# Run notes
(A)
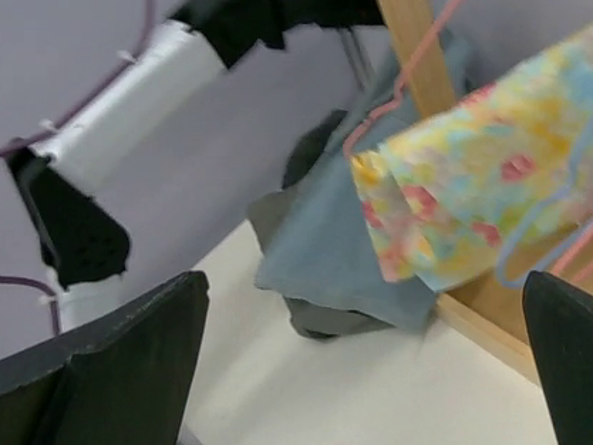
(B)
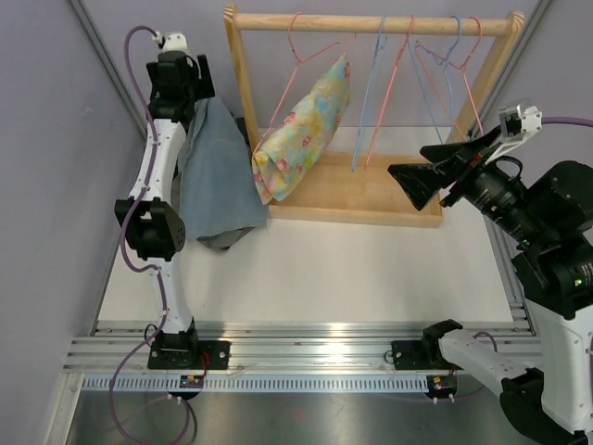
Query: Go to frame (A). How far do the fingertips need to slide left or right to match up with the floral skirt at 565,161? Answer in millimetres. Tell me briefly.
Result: 181 mm to the right.
